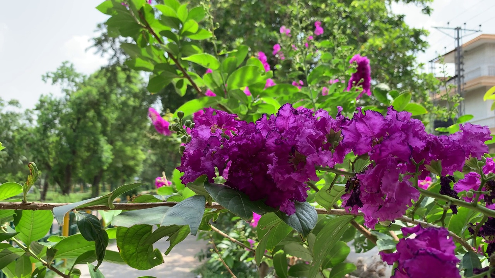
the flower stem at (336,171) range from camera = 0.31m.
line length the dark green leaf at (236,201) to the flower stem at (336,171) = 0.09m.
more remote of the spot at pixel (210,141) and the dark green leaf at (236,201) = The spot at pixel (210,141).
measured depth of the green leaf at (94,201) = 0.29m.
